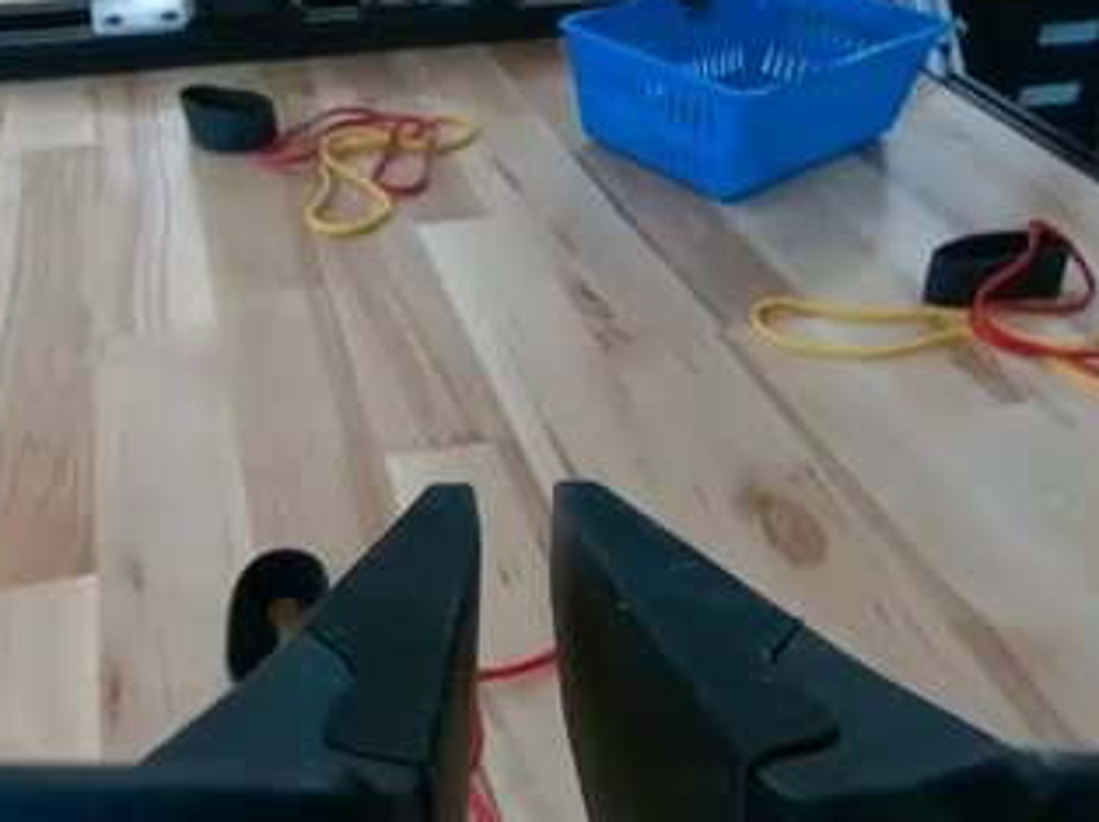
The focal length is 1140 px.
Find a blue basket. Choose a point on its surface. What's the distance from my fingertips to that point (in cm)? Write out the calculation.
Where the fingertips would meet: at (525, 541), depth ≈ 11.0 cm
Blue basket: at (705, 85), depth ≈ 46.7 cm
Forward = object depth - fingertip depth = 46.7 - 11.0 = 35.7 cm
Right of the fingertips ≈ 10.7 cm
Down from the fingertips ≈ -12.5 cm
Total distance = √(forward² + right² + down²) = √(35.7² + 10.7² + (-12.5)²) = 39.3 cm
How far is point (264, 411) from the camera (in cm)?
37.6
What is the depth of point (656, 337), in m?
0.41
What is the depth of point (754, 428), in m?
0.37
